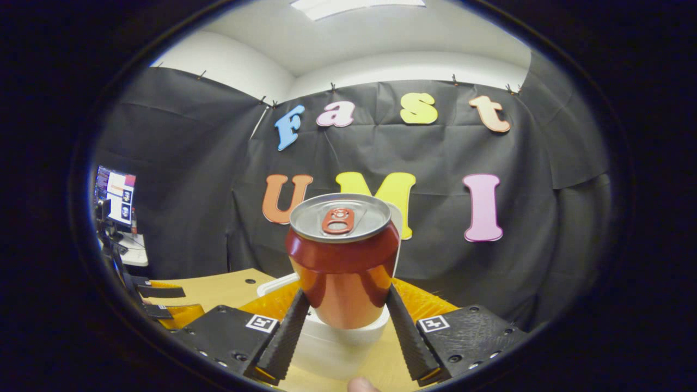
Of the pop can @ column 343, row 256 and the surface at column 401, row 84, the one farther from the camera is the surface at column 401, row 84.
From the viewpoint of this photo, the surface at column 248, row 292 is 55.4 cm away.
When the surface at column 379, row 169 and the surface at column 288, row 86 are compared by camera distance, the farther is the surface at column 288, row 86.
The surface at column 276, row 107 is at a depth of 111.2 cm.
